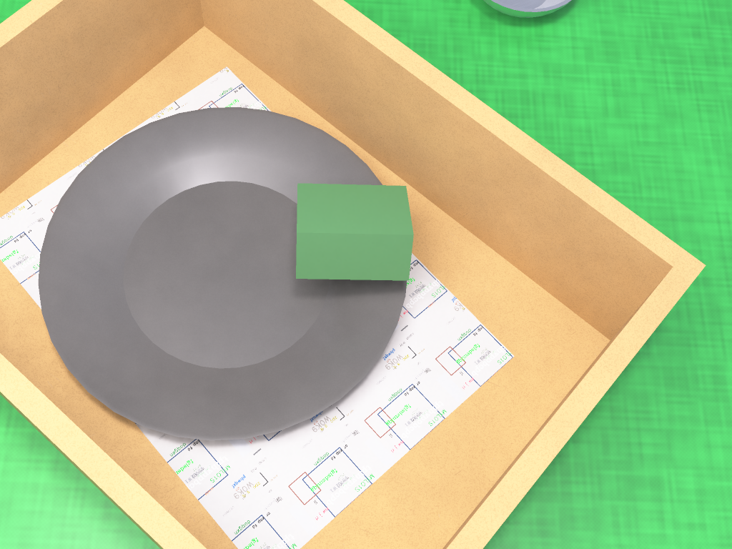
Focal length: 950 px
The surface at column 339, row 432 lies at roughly twenty-three inches from the camera.
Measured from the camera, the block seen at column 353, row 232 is twenty-two inches away.
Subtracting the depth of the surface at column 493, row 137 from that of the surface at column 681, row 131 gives six inches.
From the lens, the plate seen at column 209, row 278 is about twenty-four inches away.
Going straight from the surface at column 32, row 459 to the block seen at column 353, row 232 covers nine inches.
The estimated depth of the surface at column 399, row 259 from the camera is twenty-three inches.
